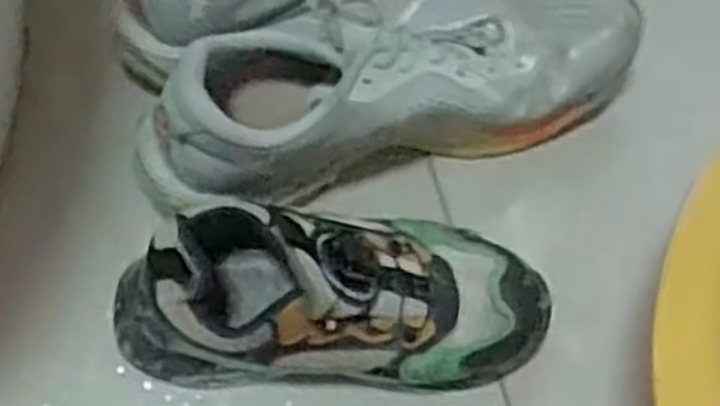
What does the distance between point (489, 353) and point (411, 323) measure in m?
0.048

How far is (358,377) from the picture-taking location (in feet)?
1.637

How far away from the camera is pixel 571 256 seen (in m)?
0.567

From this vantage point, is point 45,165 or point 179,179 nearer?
point 179,179

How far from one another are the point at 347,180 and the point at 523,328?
0.132 m

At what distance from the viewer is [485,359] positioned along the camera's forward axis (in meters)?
0.506

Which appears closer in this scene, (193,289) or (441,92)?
(193,289)

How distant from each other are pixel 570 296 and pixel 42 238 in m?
0.294

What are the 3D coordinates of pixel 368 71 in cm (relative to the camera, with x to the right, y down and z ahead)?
(0.4, -6.6, 50.0)

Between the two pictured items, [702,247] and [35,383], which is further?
[35,383]

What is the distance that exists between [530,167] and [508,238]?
4.8 cm

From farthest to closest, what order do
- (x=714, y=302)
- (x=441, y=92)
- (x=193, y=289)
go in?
(x=441, y=92) > (x=193, y=289) > (x=714, y=302)

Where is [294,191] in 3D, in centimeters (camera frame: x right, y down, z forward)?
(-3.6, -0.6, 54.9)

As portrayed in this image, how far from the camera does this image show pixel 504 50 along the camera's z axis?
55.6cm

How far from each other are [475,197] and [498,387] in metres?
0.111

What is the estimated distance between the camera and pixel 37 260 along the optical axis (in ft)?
1.801

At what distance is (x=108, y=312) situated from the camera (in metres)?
0.538

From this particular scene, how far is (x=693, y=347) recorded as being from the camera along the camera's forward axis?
0.418 m

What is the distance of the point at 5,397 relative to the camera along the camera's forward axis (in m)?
0.520

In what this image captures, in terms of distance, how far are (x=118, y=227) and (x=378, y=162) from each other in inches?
5.94

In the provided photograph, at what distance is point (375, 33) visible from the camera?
507 millimetres

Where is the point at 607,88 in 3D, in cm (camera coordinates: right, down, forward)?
(14.1, -6.5, 57.0)

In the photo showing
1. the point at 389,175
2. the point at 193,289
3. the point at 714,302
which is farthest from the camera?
the point at 389,175
